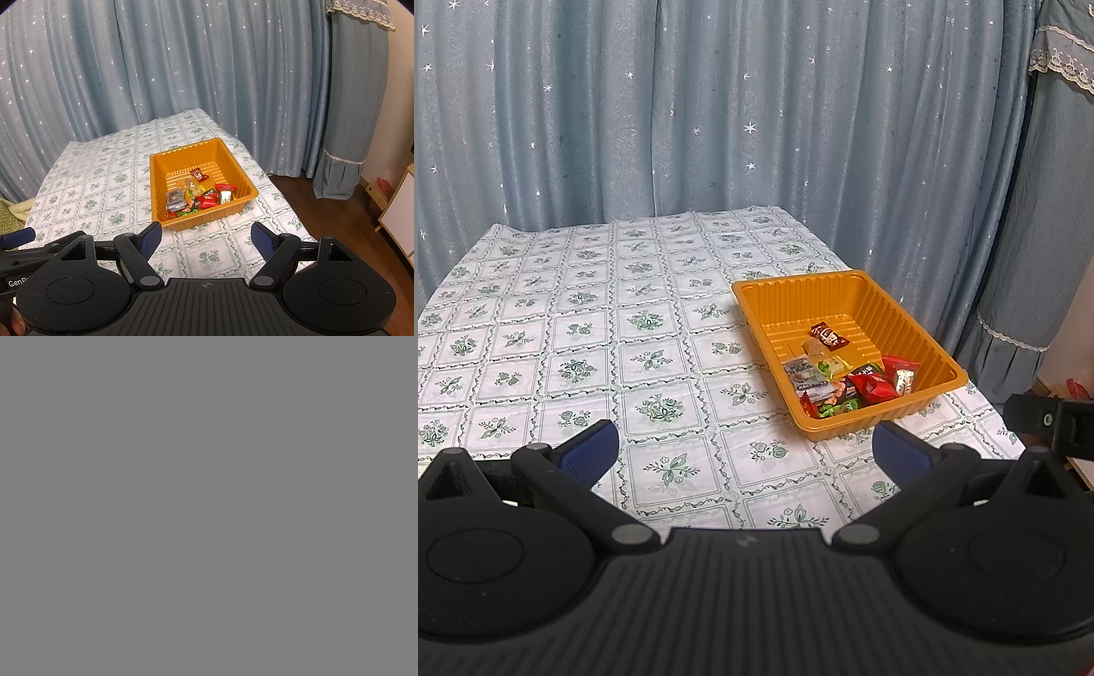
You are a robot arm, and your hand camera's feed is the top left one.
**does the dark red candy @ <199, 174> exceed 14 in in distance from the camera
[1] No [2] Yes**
2

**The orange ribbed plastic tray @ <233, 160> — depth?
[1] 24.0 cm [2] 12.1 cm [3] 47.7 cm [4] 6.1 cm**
3

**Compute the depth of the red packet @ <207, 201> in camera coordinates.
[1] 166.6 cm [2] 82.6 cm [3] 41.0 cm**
3

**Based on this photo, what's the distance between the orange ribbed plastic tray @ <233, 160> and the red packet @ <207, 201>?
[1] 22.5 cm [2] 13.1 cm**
2

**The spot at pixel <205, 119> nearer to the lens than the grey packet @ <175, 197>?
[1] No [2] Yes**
1

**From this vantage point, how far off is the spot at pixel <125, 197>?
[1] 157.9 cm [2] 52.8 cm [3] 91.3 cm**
2

